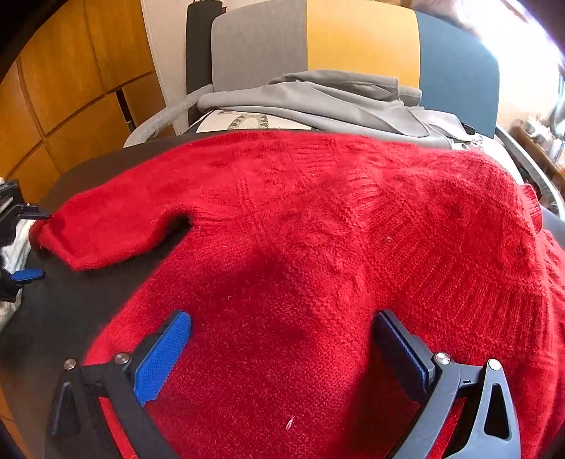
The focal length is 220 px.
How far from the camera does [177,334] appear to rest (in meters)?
0.092

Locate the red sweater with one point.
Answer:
(318, 247)

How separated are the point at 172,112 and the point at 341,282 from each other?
0.710 meters

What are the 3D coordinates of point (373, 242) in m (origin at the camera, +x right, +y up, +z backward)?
(0.053, 0.003, -0.119)

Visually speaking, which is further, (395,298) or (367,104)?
(367,104)

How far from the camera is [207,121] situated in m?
0.524

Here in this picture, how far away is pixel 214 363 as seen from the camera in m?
0.095

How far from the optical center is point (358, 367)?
0.087 meters

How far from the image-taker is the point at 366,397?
0.080 m

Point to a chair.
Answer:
(353,46)

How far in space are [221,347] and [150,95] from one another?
1366 millimetres

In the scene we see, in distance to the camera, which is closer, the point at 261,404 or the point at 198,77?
the point at 261,404

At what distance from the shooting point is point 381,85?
43.7 centimetres

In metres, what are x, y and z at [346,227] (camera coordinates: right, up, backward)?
(0.037, 0.011, -0.119)

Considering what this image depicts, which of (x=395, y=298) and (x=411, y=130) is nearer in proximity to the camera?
(x=395, y=298)

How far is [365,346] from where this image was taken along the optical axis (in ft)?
0.304

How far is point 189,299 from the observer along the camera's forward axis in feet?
0.377

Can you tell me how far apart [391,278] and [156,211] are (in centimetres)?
18.1

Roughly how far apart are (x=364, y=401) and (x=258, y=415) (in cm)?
5.0
